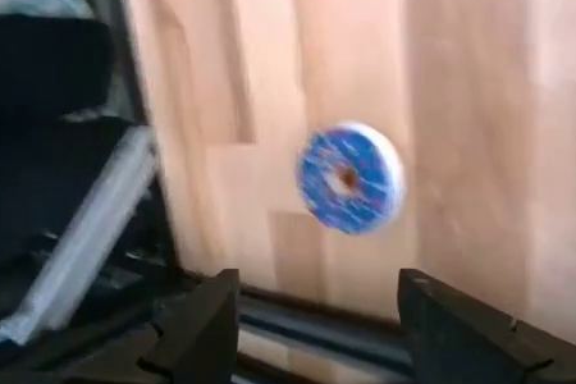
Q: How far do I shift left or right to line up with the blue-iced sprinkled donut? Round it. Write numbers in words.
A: right: two centimetres
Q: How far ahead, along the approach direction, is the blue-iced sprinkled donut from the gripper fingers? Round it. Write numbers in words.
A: eight centimetres
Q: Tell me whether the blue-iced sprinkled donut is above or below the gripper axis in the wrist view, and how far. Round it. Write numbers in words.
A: up: one centimetre
